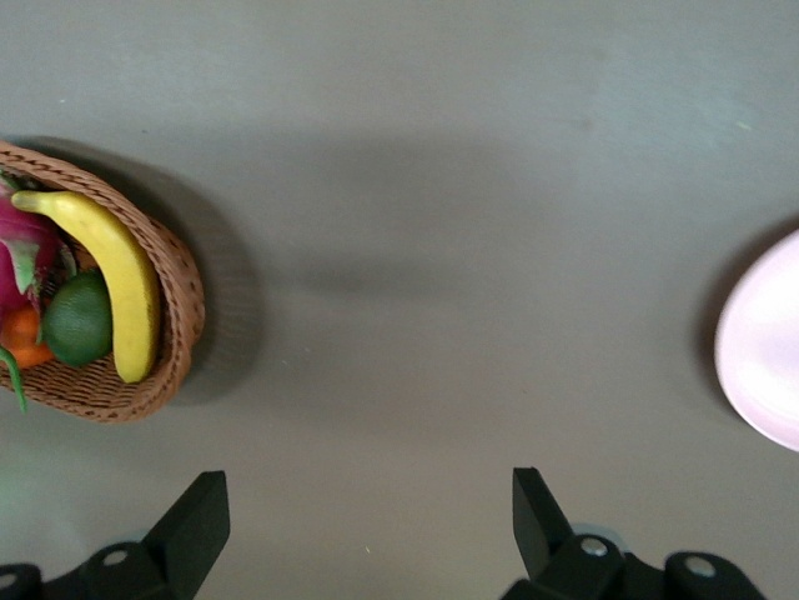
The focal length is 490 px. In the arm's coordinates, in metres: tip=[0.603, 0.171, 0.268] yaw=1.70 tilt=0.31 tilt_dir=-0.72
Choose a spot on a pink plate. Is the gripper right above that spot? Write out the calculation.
Pink plate: pixel (758, 324)
Going straight down, the gripper lands at: (459, 276)
Gap right in the picture ≈ 0.229 m
Gap up in the picture ≈ -0.024 m
Picture right, in the arm's axes = (cos(yaw), sin(yaw)) = (cos(1.70), sin(1.70)) = (-0.129, 0.992)
Picture up, in the arm's axes = (-sin(yaw), cos(yaw)) = (-0.992, -0.129)
Move = gap right * picture right + gap up * picture up = 0.229 * (-0.129, 0.992) + (-0.024) * (-0.992, -0.129) = (-0.006, 0.230) m
New position = tip + move = (0.603, 0.171) + (-0.006, 0.230) = (0.597, 0.401) m
Length of the move = sqrt((-0.006)^2 + 0.230^2) = 0.230 m
Lined up (within 0.02 m)? 0.230 >= 0.02, so no
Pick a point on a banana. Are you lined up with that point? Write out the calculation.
Banana: pixel (131, 280)
Going straight down, the gripper lands at: (459, 276)
Gap right in the picture ≈ -0.281 m
Gap up in the picture ≈ -0.003 m
Picture right, in the arm's axes = (cos(yaw), sin(yaw)) = (cos(1.70), sin(1.70)) = (-0.129, 0.992)
Picture up, in the arm's axes = (-sin(yaw), cos(yaw)) = (-0.992, -0.129)
Move = gap right * picture right + gap up * picture up = -0.281 * (-0.129, 0.992) + (-0.003) * (-0.992, -0.129) = (0.039, -0.278) m
New position = tip + move = (0.603, 0.171) + (0.039, -0.278) = (0.642, -0.107) m
Length of the move = sqrt(0.039^2 + (-0.278)^2) = 0.281 m
Lined up (within 0.02 m)? 0.281 >= 0.02, so no
